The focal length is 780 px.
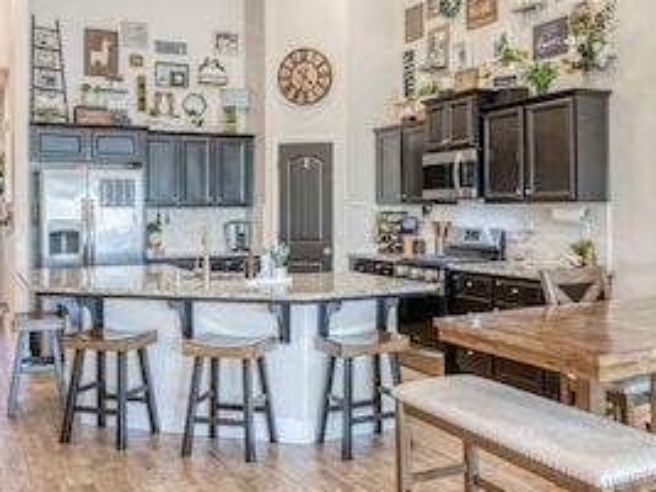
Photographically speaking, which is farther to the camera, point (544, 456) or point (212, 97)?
point (212, 97)

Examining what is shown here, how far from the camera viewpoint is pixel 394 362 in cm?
455

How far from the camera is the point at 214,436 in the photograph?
4.66m

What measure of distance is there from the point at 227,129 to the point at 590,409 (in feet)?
20.3

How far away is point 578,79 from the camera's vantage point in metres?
5.53

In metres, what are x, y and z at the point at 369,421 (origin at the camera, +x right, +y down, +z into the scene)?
(0.25, 1.01, 4.58)

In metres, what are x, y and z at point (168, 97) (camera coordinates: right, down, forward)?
(-1.70, -1.60, 8.34)

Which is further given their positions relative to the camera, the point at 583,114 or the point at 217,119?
the point at 217,119

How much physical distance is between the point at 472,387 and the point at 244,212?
5.63 meters

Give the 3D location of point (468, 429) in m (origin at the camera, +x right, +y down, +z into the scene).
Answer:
(0.52, 0.67, 2.89)

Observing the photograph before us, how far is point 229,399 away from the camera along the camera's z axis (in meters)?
4.77

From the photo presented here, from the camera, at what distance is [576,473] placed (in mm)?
2375

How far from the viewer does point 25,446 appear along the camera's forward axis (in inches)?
183

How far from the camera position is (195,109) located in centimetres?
847

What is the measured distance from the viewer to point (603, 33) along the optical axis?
5233 millimetres

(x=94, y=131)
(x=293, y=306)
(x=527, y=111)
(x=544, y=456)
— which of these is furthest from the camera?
(x=94, y=131)

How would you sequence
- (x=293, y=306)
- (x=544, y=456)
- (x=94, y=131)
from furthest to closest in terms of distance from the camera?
(x=94, y=131) → (x=293, y=306) → (x=544, y=456)

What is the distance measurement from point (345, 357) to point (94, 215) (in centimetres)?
397

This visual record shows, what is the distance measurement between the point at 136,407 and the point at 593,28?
397 cm

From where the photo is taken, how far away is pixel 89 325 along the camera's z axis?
511 cm

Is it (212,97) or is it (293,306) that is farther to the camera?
(212,97)

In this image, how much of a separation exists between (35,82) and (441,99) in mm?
4042

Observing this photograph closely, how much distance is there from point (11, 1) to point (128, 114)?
1.53m
